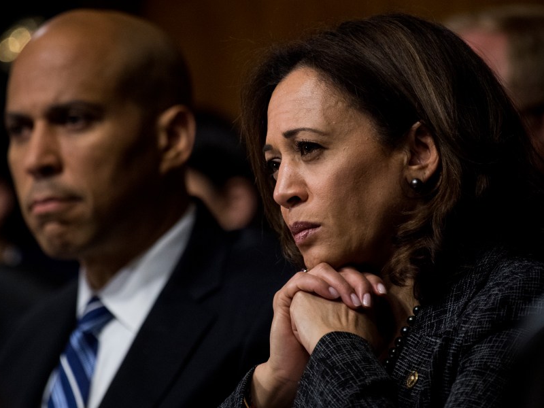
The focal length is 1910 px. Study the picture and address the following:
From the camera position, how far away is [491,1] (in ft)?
29.0

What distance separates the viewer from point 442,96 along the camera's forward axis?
3983 mm

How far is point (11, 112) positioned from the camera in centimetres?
608

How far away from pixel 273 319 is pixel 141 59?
218 centimetres

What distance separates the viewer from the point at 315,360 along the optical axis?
3735 mm

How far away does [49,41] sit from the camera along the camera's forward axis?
6.16 metres

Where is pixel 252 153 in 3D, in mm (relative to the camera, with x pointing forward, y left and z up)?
(4758, 48, 126)

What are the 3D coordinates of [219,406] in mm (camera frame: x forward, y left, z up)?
(4382, 121, -465)

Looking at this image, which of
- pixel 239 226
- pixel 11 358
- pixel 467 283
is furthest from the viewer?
pixel 239 226

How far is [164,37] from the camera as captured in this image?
21.2 ft

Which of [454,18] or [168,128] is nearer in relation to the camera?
[168,128]

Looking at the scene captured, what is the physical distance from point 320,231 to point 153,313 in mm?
1593

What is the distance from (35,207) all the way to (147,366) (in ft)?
2.86

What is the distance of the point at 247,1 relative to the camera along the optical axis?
10.7 meters

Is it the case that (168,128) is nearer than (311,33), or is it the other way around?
(311,33)

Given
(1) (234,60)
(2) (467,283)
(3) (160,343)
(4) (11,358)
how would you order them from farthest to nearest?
(1) (234,60) → (4) (11,358) → (3) (160,343) → (2) (467,283)

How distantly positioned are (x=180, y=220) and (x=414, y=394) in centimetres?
251

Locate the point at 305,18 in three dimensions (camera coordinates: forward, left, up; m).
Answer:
(9.93, -0.18, 0.97)

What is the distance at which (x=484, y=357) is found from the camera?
3524 mm

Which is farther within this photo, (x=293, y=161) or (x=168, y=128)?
(x=168, y=128)

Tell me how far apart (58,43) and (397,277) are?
2.38 meters

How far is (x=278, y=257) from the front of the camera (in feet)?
17.8

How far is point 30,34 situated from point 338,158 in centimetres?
910
